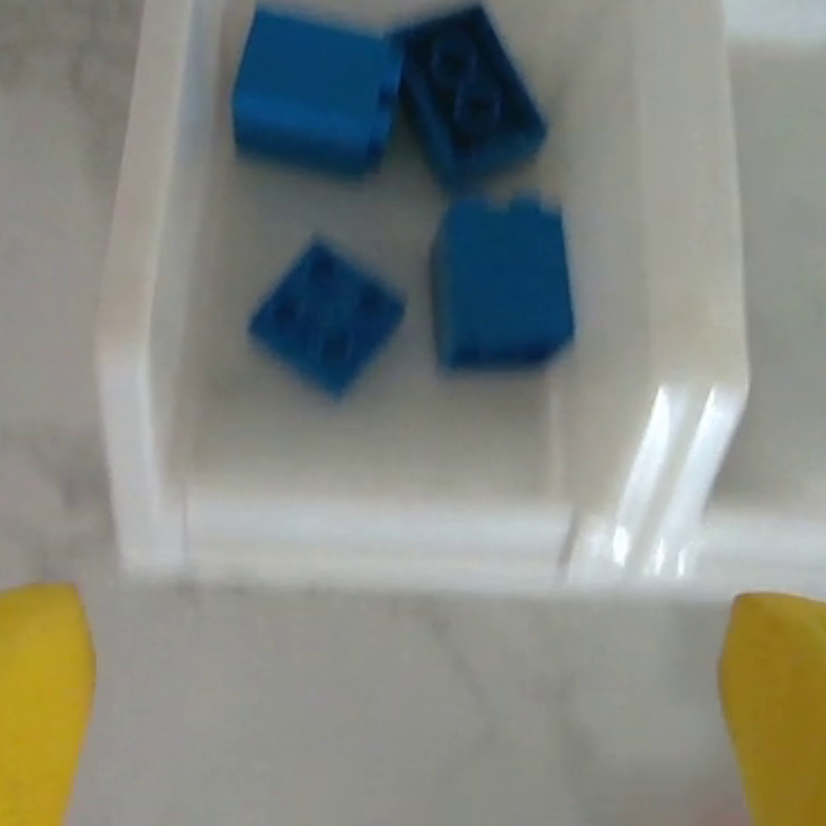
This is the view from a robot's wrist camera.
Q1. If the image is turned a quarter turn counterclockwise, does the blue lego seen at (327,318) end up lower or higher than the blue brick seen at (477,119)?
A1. Lower

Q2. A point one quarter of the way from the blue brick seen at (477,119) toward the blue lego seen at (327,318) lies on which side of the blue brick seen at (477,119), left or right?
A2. Left

